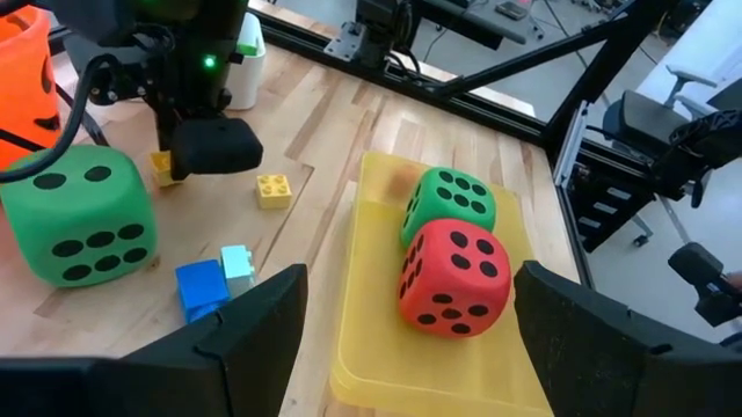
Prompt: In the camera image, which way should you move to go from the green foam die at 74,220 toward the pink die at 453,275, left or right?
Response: Right

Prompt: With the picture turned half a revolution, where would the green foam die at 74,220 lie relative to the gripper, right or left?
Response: Right

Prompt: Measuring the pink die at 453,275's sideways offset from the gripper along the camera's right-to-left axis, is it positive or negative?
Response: Negative

